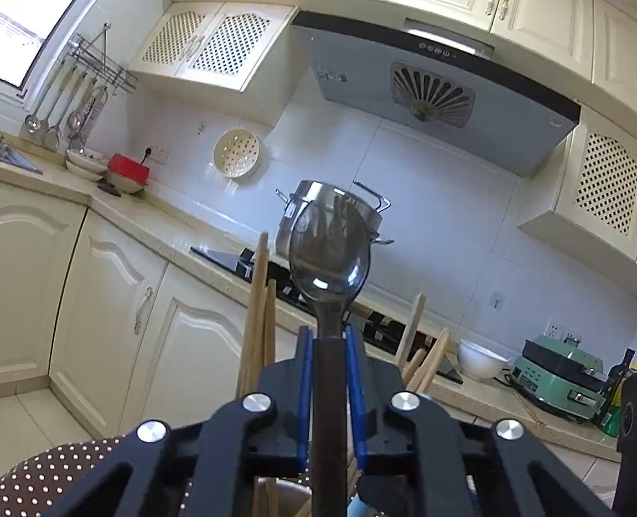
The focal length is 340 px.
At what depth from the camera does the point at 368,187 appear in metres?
1.18

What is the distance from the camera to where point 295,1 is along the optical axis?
99.1cm

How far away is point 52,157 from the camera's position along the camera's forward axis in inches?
40.23

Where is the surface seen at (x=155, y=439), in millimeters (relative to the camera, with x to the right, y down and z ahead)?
(-36, 40, 61)

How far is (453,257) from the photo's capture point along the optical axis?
110.3 cm

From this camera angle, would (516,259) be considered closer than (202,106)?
Yes

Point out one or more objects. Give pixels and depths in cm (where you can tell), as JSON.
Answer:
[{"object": "dark spork", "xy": [330, 257], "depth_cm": 14.7}, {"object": "chopsticks", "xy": [257, 312]}]

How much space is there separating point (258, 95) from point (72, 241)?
80.6 centimetres

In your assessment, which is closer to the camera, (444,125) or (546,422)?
(546,422)

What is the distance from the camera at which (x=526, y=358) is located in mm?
853

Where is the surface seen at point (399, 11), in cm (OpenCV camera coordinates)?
(25.4, -78.6, 85.4)

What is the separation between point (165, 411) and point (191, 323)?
26.8 centimetres

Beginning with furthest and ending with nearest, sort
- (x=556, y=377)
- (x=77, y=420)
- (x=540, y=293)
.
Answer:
1. (x=540, y=293)
2. (x=77, y=420)
3. (x=556, y=377)

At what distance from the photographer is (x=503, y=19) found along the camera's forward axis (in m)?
0.74

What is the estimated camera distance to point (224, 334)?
73.4 centimetres

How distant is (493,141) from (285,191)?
30.01 inches

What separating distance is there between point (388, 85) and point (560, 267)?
0.88m

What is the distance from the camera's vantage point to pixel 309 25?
831 mm
